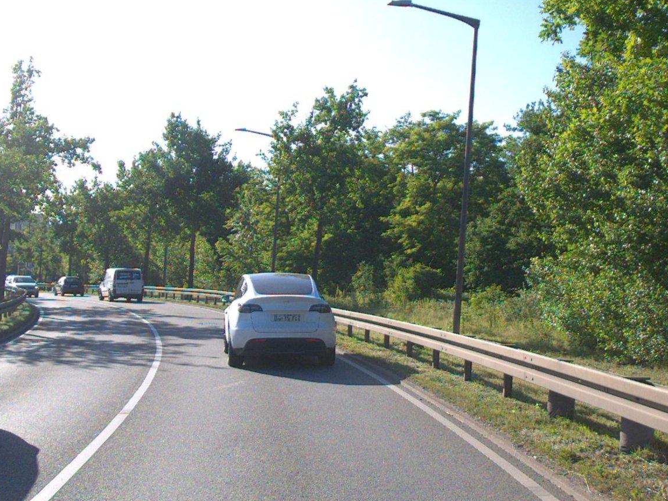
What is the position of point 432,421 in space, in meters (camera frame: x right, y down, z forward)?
(1.07, 1.76, 10.18)

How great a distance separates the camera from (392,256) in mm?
65602

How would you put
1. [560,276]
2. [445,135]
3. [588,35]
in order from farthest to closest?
[445,135]
[560,276]
[588,35]

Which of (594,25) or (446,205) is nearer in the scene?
(594,25)

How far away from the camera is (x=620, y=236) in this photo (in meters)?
18.6

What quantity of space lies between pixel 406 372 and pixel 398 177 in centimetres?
4452

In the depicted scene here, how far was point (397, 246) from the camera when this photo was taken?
62758 mm

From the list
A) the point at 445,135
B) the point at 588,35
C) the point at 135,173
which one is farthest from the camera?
the point at 135,173

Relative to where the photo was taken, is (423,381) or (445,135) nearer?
(423,381)

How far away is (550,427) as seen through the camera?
29.4 ft

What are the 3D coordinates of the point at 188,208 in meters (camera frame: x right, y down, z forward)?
(-8.33, -2.30, 54.25)

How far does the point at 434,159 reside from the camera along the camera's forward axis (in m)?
55.7

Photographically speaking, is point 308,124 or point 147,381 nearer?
point 147,381

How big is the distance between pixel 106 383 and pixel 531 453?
304 inches

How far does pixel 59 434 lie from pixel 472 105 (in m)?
19.9

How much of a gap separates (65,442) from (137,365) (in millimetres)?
8218

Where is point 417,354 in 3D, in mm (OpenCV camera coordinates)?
(1623, 1924, 18316)

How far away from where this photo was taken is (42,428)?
31.5 feet

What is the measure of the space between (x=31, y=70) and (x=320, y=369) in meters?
29.3

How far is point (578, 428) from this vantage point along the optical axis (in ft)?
29.2

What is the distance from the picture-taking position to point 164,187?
5268 centimetres

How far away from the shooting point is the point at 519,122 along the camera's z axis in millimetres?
46281

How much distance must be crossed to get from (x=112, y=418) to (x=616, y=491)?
18.9 ft
